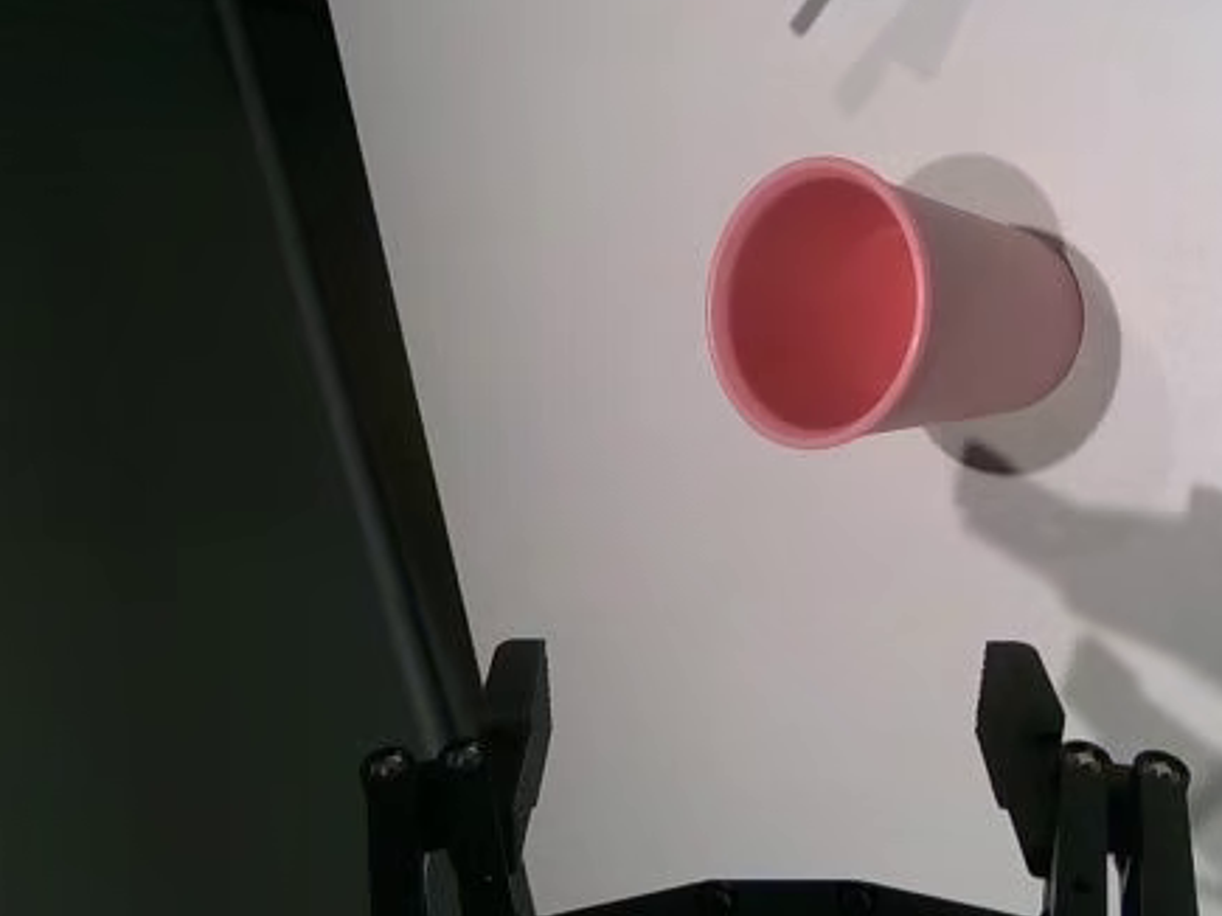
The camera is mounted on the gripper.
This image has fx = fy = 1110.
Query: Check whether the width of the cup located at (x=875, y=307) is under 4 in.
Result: Yes
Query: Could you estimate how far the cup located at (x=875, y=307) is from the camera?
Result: Approx. 30.4 cm
